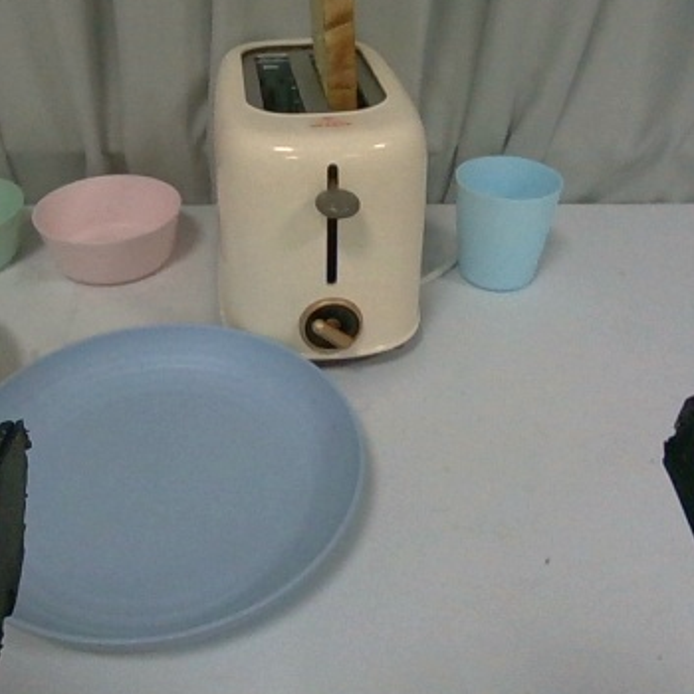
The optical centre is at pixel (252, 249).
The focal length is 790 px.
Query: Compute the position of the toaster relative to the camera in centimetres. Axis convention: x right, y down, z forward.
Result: (3.7, -3.6, 44.7)
